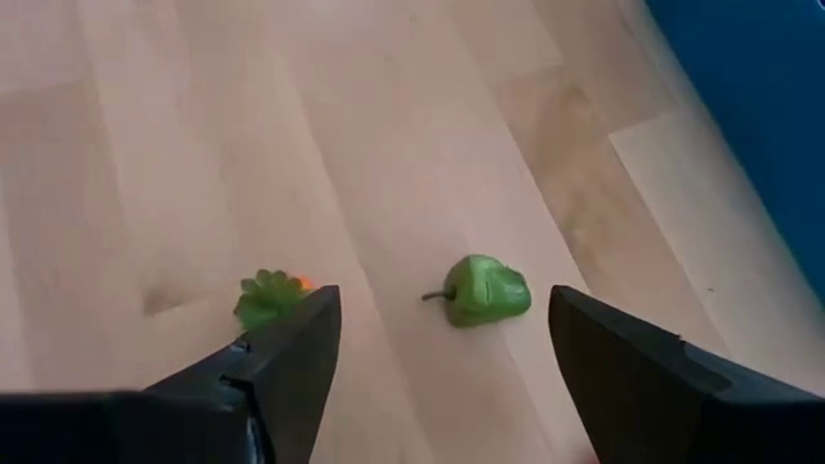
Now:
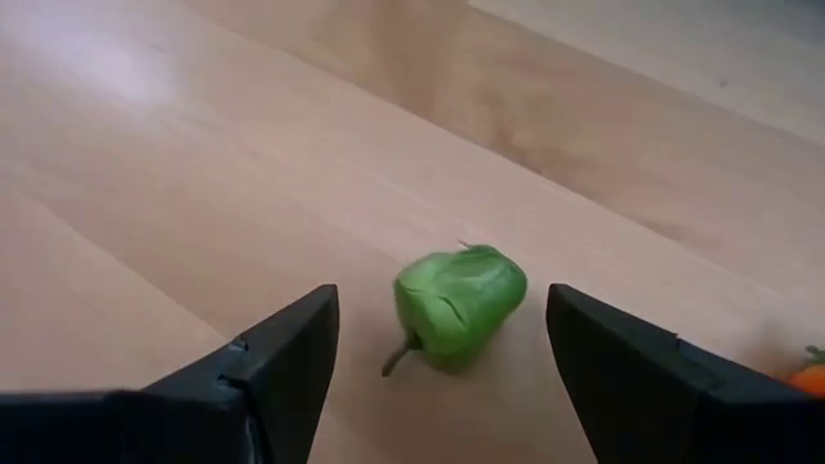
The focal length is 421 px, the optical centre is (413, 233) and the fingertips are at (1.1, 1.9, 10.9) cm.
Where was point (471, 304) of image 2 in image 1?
[496, 296]
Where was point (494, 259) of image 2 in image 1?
[521, 284]
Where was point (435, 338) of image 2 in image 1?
[469, 297]
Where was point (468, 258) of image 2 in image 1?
[509, 274]
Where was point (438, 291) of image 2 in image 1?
[485, 277]
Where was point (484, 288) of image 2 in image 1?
[508, 293]
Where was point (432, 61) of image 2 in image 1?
[563, 153]
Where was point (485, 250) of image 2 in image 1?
[519, 277]
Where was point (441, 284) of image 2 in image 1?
[489, 275]
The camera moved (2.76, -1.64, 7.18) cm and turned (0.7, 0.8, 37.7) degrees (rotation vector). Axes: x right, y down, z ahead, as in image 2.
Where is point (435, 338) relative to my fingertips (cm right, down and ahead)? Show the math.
In image 1: (469, 297)
Lens distortion: small
Corrected for the turn = (469, 297) rotated by (-0.7, -0.8, -37.7) degrees = (493, 256)
Disparity in y = 256 - 338 = -82 px
Pixels from centre = 256 - 233 = 23 px
Depth = (focal length × move down - pixels from centre × move ahead) / disparity = (421 × (-1.64) - 23 × 7.18) / (-82) = (-690.44 - 165.14) / (-82) = -855.58 / (-82) = 10.4 cm
Right of the camera = (x - centre x) × depth / focal length = (435 - 413) × 10.4 / 421 = 0.5 cm
Down from the camera = (y - centre y) × depth / focal length = (338 - 233) × 10.4 / 421 = 2.6 cm
Offset = (right, down, depth) - fingertips = (0.5, 2.6, 10.4) - (1.1, 1.9, 10.9) = (-0.6, 0.7, -0.5) cm
Between the fingers? yes
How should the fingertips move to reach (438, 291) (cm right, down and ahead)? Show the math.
In image 1: (485, 277)
Lens distortion: small
Corrected for the turn = (485, 277) rotated by (-0.7, -0.8, -37.7) degrees = (493, 230)
Disparity in y = 230 - 291 = -61 px
Pixels from centre = 230 - 233 = -3 px
Depth = (focal length × move down - pixels from centre × move ahead) / disparity = (421 × (-1.64) - (-3) × 7.18) / (-61) = (-690.44 - (-21.54)) / (-61) = -668.9 / (-61) = 11.0 cm
Right of the camera = (x - centre x) × depth / focal length = (438 - 413) × 11.0 / 421 = 0.7 cm
Down from the camera = (y - centre y) × depth / focal length = (291 - 233) × 11.0 / 421 = 1.5 cm
Offset = (right, down, depth) - fingertips = (0.7, 1.5, 11.0) - (1.1, 1.9, 10.9) = (-0.4, -0.4, 0.1) cm
Between the fingers? yes
